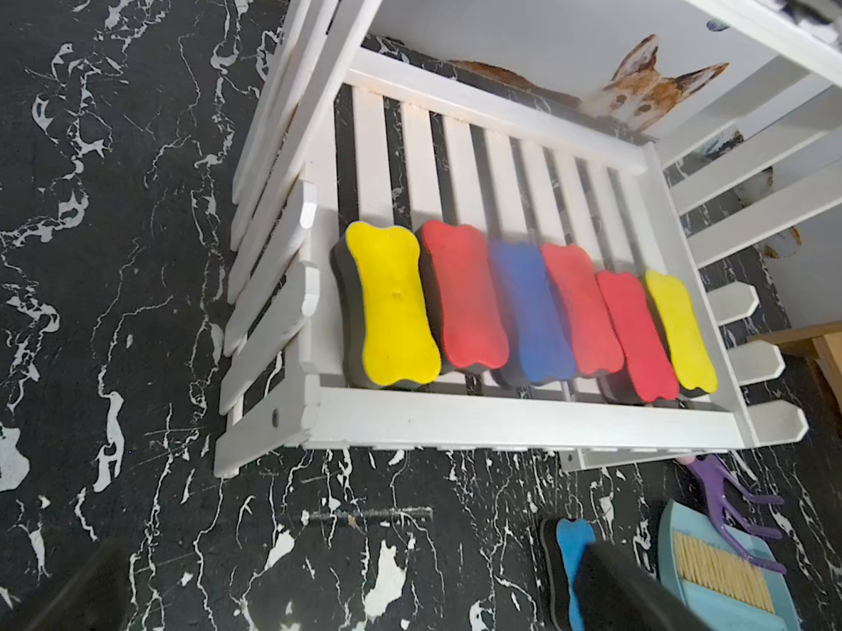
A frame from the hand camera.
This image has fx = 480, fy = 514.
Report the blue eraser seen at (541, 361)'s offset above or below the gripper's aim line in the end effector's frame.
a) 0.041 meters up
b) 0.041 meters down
b)
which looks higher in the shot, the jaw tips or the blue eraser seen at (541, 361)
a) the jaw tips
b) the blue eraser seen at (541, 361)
b)
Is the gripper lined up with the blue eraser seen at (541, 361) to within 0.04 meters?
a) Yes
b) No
b)
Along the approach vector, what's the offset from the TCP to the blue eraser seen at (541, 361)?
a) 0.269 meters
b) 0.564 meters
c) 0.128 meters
c)
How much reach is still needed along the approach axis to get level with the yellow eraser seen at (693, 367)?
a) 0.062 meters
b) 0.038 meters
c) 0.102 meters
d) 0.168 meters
d)
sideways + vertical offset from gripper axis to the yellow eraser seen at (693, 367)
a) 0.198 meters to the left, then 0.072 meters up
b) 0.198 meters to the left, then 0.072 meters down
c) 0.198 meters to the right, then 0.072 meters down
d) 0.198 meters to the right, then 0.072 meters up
c)
